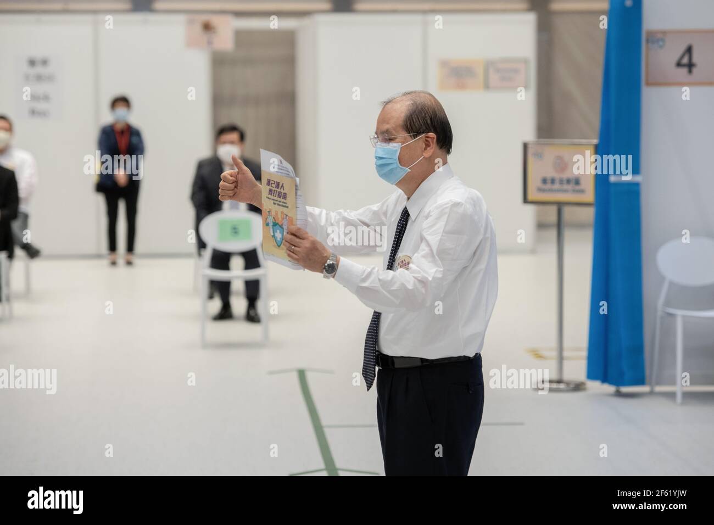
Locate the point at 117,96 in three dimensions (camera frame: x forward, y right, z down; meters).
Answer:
(11.97, -3.16, -2.19)

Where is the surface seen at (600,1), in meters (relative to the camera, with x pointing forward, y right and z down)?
(14.53, 3.90, -4.17)

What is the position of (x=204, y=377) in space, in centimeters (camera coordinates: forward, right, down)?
(573, -96, 73)

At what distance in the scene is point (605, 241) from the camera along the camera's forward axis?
5.28 m

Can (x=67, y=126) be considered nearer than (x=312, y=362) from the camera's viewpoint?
No

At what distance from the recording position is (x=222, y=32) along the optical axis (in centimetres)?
1209

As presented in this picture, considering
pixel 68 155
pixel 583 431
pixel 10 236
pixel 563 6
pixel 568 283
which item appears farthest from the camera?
pixel 563 6

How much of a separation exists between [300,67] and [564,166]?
27.6ft

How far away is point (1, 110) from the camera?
1193 centimetres

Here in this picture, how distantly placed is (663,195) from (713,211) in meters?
0.32

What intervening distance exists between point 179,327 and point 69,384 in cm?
190

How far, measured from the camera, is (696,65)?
16.9 feet

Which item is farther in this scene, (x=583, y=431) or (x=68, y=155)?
(x=68, y=155)

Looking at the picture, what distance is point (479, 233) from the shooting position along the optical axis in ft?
7.39

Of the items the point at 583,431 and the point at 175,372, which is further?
the point at 175,372

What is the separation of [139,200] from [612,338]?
842 cm

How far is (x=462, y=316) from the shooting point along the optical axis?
91.3 inches

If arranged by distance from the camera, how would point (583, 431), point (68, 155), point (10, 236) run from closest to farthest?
point (583, 431)
point (10, 236)
point (68, 155)

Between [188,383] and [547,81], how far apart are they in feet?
37.0

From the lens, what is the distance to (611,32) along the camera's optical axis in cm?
514

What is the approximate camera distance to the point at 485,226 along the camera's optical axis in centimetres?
230

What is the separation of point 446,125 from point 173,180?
10.3 m

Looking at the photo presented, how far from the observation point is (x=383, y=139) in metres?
2.36
